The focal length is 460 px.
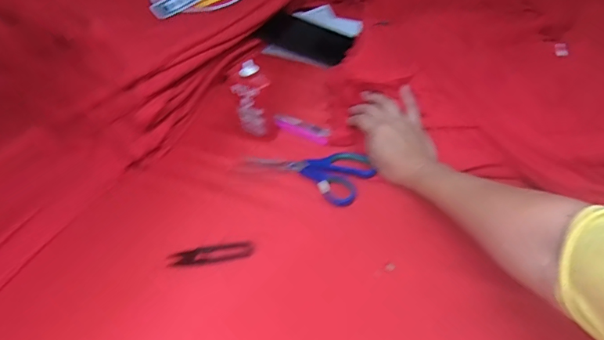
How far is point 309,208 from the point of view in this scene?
564 millimetres

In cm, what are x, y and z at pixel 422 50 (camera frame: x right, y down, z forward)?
(17.7, -17.5, 67.0)

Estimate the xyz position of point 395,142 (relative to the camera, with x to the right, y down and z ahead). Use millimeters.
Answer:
(114, -33, 557)

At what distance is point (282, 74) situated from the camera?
0.78 metres

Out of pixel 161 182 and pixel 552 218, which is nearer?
pixel 552 218

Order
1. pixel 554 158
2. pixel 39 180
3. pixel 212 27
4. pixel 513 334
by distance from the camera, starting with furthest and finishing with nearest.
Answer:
pixel 212 27 → pixel 39 180 → pixel 554 158 → pixel 513 334

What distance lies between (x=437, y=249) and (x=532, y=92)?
269mm

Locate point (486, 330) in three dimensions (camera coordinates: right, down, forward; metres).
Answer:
(0.181, 0.158, 0.447)

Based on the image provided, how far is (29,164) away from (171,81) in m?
0.22

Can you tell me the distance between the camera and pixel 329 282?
0.50 m

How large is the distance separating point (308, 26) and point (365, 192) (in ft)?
1.25

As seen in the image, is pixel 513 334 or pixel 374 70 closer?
pixel 513 334

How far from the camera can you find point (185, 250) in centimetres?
54.6

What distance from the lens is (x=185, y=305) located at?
0.50 m

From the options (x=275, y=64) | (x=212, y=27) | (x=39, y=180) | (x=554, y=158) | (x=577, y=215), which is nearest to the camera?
(x=577, y=215)

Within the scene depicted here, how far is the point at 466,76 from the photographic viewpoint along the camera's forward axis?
0.64 metres

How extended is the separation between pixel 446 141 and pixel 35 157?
548 mm

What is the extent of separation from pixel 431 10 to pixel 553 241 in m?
0.53

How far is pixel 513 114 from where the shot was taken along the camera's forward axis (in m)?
0.58

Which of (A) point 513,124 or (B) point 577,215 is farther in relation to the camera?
(A) point 513,124

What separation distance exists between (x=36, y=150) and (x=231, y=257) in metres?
0.31

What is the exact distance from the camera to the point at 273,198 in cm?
57.9

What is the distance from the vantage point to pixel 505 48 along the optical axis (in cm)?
70.2
